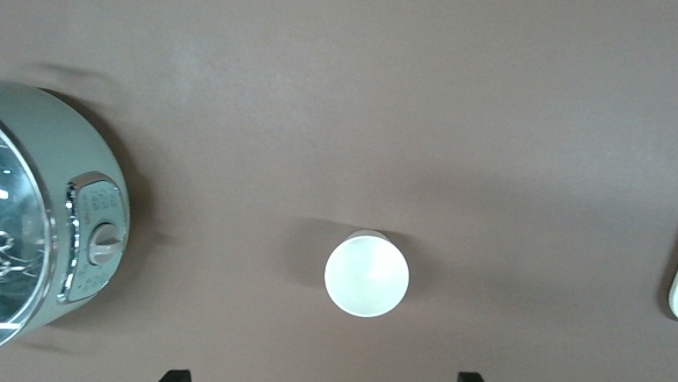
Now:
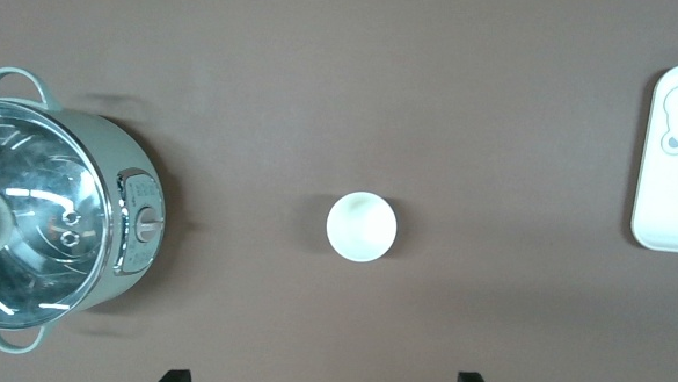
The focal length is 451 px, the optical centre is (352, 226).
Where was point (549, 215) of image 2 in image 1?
[580, 273]
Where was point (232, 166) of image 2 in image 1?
[216, 173]
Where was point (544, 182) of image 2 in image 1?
[579, 236]
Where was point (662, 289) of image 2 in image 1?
out of view
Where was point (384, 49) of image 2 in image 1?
[415, 54]
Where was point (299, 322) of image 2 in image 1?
[279, 359]
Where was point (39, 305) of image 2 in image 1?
out of view
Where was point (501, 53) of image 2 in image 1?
[554, 78]
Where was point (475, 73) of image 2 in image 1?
[521, 98]
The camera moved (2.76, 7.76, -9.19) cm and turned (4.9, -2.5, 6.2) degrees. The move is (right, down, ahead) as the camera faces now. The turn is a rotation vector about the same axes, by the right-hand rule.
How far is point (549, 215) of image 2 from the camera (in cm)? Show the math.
Match in image 1: (580, 273)
Lens distortion: small
With the camera's turn undone = (580, 273) rotated by (-4.9, 2.5, -6.2) degrees = (614, 287)
Disparity in y = 287 - 215 = 72 px
Pixels from centre = 287 - 226 = 61 px
Depth = (focal length * move down - pixels from centre * move ahead) / disparity = (451 * 7.76 - 61 * (-9.19)) / 72 = (3499.76 - (-560.59)) / 72 = 4060.35 / 72 = 56.4 cm
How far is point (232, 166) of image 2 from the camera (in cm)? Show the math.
Match in image 1: (216, 173)
Lens distortion: small
With the camera's turn undone = (216, 173) rotated by (-4.9, 2.5, -6.2) degrees = (235, 226)
Disparity in y = 226 - 166 = 60 px
Pixels from centre = 226 - 226 = 0 px
Depth = (focal length * move down - pixels from centre * move ahead) / disparity = (451 * 7.76 - 0 * (-9.19)) / 60 = (3499.76 - 0) / 60 = 3499.76 / 60 = 58.3 cm
